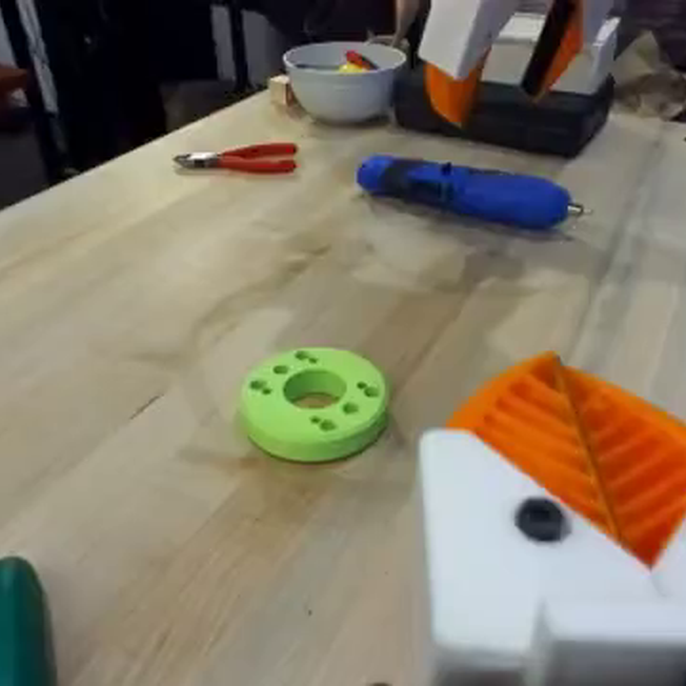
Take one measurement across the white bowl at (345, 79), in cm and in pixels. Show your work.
Physical span ≈ 12.2 cm
Edges: (290, 82), (391, 82)
Apparent span = 391 − 290 = 101 px
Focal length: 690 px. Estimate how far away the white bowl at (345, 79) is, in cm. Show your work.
Distance = focal length × physical span / apparent span = 690 × 12.2 / 101 = 83.3 cm
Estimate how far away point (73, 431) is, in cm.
41.6
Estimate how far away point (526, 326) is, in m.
0.511
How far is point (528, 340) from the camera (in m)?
0.497
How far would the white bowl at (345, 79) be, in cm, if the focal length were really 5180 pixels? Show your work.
Distance = focal length × physical span / apparent span = 5180 × 12.2 / 101 = 625.7 cm
